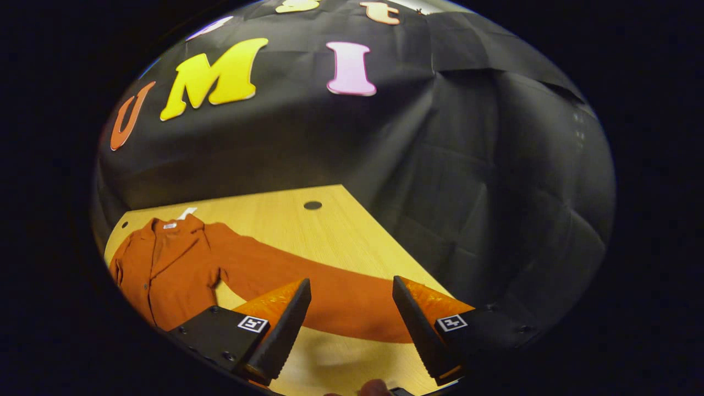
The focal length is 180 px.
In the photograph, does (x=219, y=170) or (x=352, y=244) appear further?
(x=219, y=170)

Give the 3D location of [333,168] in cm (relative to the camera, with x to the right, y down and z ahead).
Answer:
(-7.3, -14.5, 63.2)

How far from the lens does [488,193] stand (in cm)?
51.8

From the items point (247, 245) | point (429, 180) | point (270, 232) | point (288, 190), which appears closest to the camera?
point (247, 245)

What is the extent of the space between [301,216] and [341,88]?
48.6cm

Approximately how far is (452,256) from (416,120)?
674 millimetres

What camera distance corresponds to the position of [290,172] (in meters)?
0.57

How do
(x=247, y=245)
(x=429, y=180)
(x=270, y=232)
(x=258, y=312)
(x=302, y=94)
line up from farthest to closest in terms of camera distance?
1. (x=429, y=180)
2. (x=302, y=94)
3. (x=270, y=232)
4. (x=247, y=245)
5. (x=258, y=312)

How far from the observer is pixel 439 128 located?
64.0 cm

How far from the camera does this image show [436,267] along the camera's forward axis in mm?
685

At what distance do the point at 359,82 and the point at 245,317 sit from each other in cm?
69.6

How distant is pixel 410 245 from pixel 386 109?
0.70 metres

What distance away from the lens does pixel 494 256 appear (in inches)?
18.91

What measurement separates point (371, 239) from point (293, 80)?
572mm

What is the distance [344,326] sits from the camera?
191 mm

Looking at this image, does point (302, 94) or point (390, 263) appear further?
point (302, 94)

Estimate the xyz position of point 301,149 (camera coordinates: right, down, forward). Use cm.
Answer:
(-16.9, -20.1, 54.2)

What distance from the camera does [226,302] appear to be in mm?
185

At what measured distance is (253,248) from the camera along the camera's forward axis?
1.031ft

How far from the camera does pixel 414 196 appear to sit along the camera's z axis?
0.79 m

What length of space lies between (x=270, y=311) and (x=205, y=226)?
1.381 feet

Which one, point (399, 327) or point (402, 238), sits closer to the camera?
point (399, 327)

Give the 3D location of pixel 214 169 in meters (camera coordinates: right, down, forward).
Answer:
(-0.455, -0.123, 0.437)
